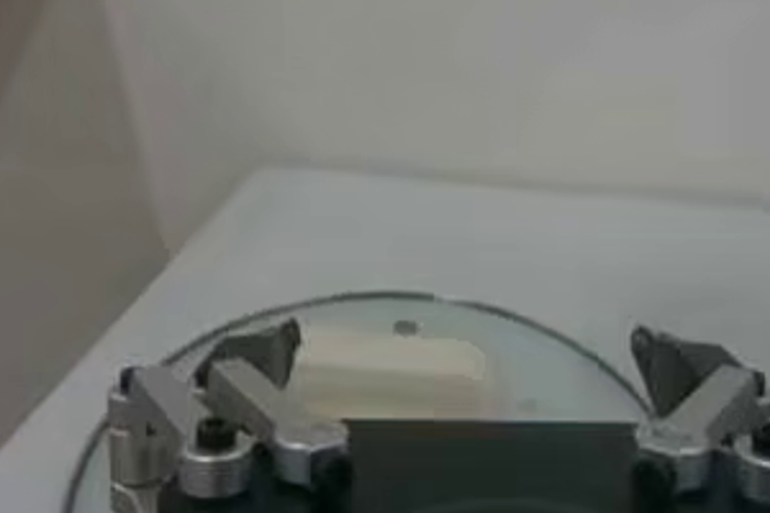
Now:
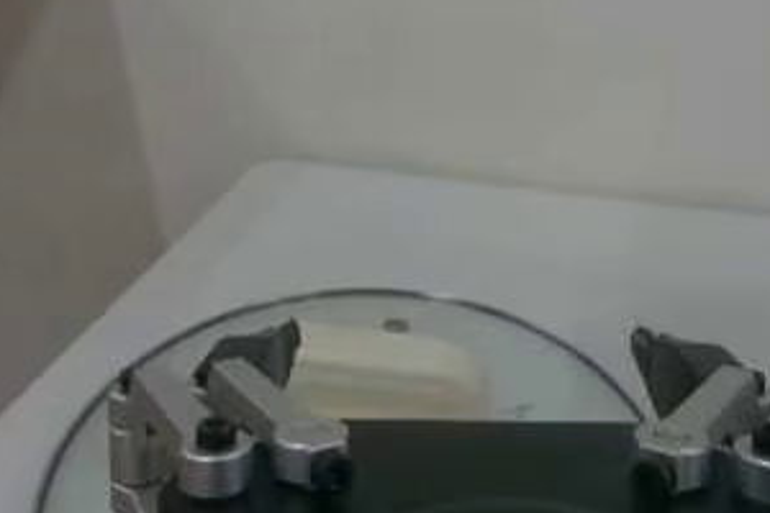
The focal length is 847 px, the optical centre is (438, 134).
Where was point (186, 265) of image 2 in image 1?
[192, 274]
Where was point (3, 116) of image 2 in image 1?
[0, 130]
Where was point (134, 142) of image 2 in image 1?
[132, 152]
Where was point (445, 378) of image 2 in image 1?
[460, 380]
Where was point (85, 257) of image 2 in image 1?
[85, 268]
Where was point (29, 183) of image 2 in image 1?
[27, 196]
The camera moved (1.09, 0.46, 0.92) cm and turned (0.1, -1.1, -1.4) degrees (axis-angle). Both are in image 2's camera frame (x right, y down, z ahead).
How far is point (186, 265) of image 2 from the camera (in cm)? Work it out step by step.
Same point in image 1: (192, 274)
Lens distortion: small
Without the rotation = (192, 274) rotated by (-0.1, 1.1, 1.4) degrees = (206, 269)
Parallax in x = 206 - 186 = 20 px
Pixels from centre = 206 - 438 = -232 px
Depth = (focal length × move right - pixels from centre × move ahead) / parallax = (847 × 1.09 - (-232) × 0.92) / 20 = (923.23 - (-213.44)) / 20 = 1136.67 / 20 = 56.8 cm
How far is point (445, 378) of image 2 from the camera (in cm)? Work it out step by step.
Same point in image 1: (460, 380)
Lens distortion: small
Without the rotation = (460, 380) rotated by (-0.1, 1.1, 1.4) degrees = (470, 382)
Parallax in x = 470 - 445 = 25 px
Pixels from centre = 470 - 438 = 32 px
Depth = (focal length × move right - pixels from centre × move ahead) / parallax = (847 × 1.09 - 32 × 0.92) / 25 = (923.23 - 29.44) / 25 = 893.79 / 25 = 35.8 cm
